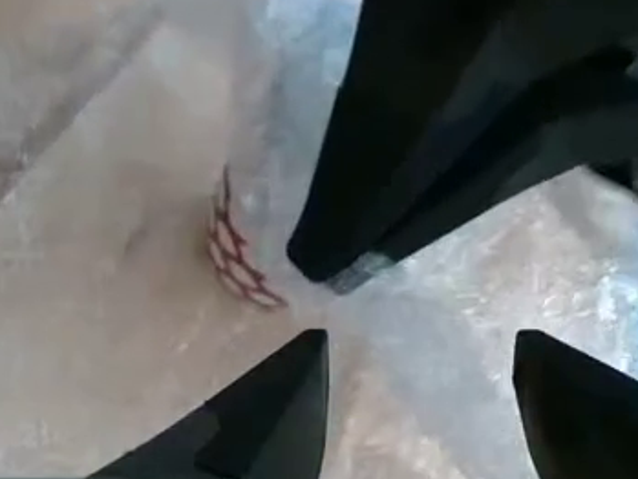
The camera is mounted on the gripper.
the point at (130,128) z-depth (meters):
0.265
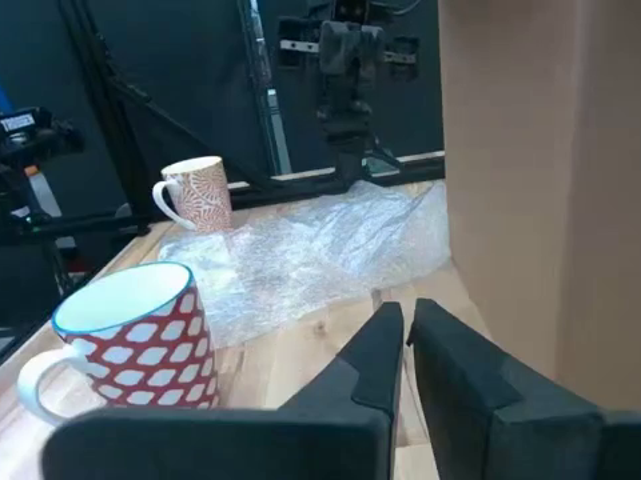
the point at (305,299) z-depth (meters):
0.458
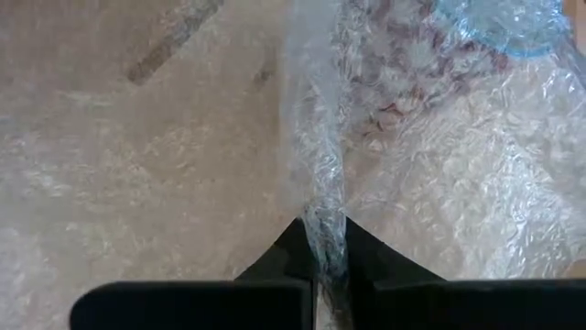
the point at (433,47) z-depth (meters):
0.222
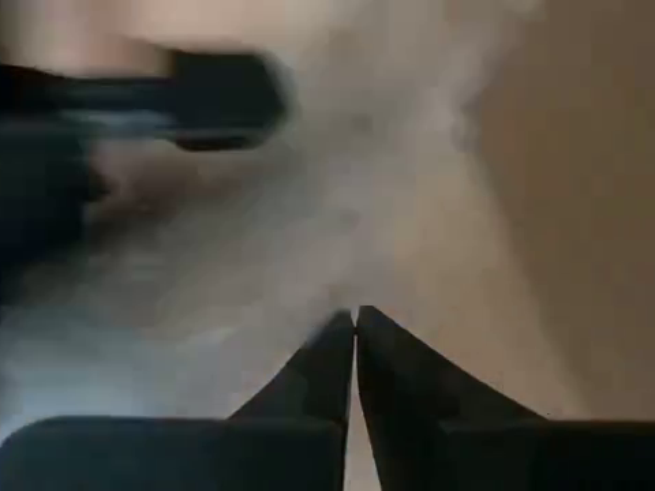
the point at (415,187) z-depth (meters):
0.305
